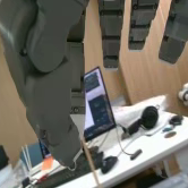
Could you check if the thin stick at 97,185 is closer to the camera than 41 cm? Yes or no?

Yes.

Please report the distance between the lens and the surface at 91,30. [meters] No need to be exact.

2.85 m.

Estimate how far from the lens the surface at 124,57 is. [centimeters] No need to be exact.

257 cm.

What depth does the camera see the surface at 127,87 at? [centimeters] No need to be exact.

256 cm.

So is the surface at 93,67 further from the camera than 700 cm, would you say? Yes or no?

No.

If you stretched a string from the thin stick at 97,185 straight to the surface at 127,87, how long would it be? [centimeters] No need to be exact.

233 cm.

